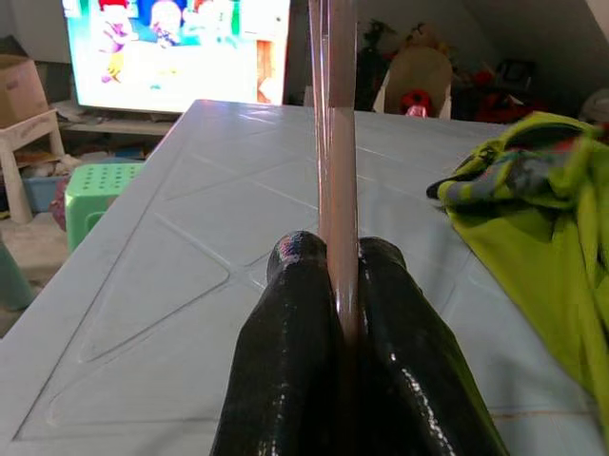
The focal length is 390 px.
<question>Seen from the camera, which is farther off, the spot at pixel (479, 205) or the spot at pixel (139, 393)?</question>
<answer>The spot at pixel (479, 205), I'd say.</answer>
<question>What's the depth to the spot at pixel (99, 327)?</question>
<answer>17.3 centimetres, roughly.</answer>
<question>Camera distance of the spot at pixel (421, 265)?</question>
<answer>Its depth is about 26.1 centimetres.</answer>
